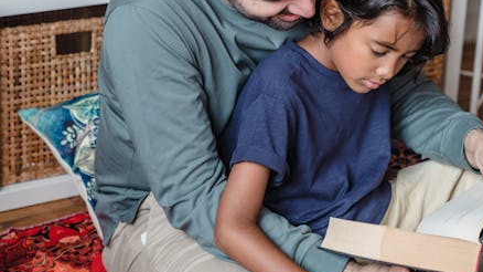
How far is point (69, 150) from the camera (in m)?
1.79
